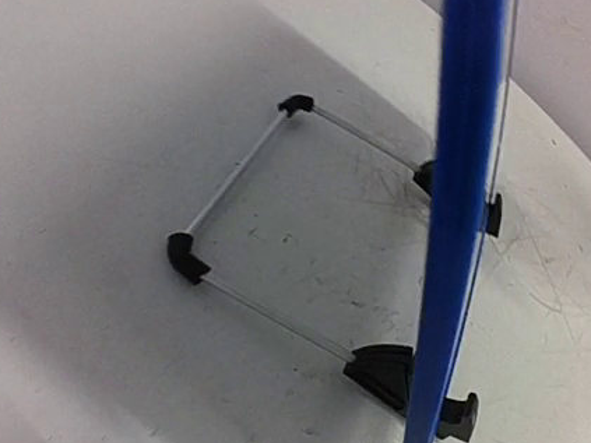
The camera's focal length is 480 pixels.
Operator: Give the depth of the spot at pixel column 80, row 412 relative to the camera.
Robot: The depth is 6.3 in.
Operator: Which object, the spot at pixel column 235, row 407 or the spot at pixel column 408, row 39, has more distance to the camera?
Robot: My answer is the spot at pixel column 408, row 39.
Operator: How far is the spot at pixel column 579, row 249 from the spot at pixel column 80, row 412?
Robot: Around 16.8 in.
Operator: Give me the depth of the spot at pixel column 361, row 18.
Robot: Around 18.1 in.
